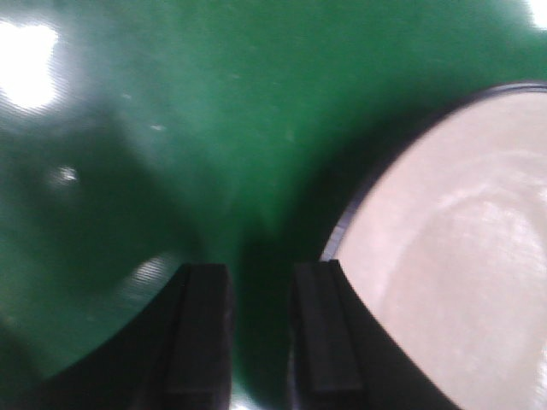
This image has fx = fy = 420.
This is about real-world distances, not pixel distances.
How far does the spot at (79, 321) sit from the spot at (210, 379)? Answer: Approx. 0.090 metres
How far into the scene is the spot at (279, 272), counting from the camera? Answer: Approx. 0.167 metres
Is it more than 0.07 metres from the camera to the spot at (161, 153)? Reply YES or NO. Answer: YES
